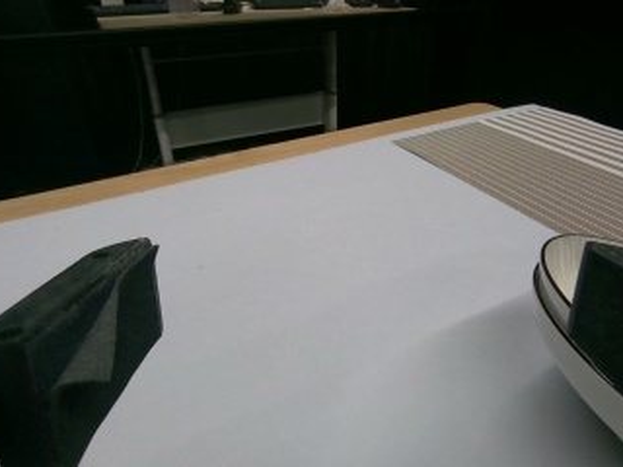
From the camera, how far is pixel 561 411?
21.4cm

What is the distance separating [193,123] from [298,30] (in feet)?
1.95

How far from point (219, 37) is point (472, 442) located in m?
1.25

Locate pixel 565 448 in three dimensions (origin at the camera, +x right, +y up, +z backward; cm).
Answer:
(12.2, -10.3, -19.8)

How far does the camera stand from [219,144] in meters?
1.76

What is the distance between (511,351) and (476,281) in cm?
6.6

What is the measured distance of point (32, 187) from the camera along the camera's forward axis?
1.52m

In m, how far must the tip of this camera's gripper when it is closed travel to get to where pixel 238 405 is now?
0.15

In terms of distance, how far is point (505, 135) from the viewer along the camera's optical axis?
534mm

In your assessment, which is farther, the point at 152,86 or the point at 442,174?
the point at 152,86

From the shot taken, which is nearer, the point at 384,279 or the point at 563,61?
the point at 384,279

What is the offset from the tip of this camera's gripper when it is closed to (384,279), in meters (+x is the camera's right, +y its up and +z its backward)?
(0.040, -0.027, -0.195)

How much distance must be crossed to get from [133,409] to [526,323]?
0.781ft

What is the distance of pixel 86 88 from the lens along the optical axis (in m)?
1.45

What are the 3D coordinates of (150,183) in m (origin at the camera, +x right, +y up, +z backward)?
(-0.174, 0.054, -0.461)

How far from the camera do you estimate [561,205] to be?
1.273ft

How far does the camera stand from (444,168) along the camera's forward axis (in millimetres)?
460

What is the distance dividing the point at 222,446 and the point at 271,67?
171.2 cm

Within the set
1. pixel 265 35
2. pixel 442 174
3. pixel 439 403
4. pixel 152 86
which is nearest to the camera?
pixel 439 403

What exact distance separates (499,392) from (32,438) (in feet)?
0.74

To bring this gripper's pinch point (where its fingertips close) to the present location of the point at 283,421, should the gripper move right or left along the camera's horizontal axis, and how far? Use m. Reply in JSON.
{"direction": "left", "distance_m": 0.028}

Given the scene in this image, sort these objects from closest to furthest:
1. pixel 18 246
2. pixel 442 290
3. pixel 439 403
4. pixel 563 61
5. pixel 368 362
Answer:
1. pixel 439 403
2. pixel 368 362
3. pixel 442 290
4. pixel 18 246
5. pixel 563 61

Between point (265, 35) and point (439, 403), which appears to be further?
point (265, 35)

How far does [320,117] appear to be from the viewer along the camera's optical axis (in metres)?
1.87

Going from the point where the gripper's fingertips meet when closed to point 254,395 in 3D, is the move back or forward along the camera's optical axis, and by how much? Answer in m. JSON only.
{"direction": "forward", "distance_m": 0.114}

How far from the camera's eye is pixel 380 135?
57.3 centimetres

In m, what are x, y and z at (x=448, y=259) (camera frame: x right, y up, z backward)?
(0.107, -0.020, -0.325)
